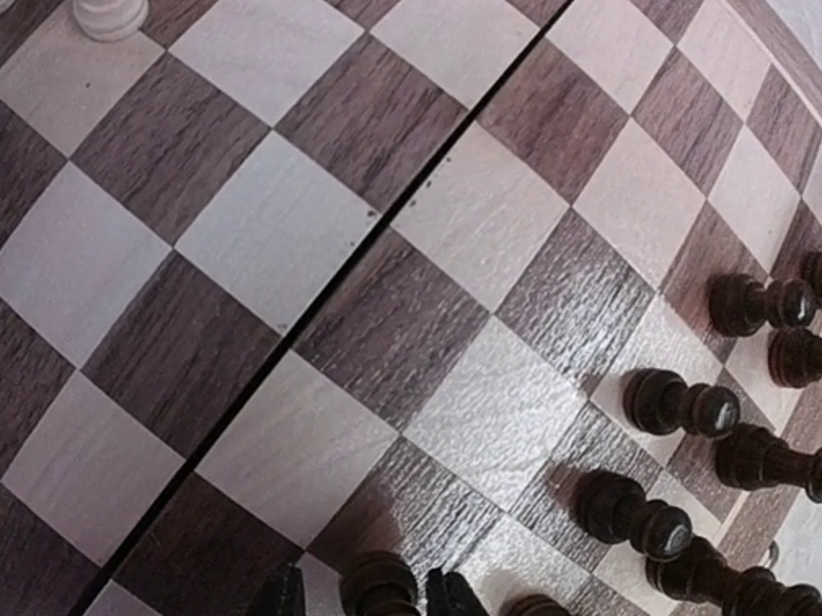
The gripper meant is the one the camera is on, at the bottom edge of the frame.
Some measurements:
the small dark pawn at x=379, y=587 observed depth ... 0.097 m
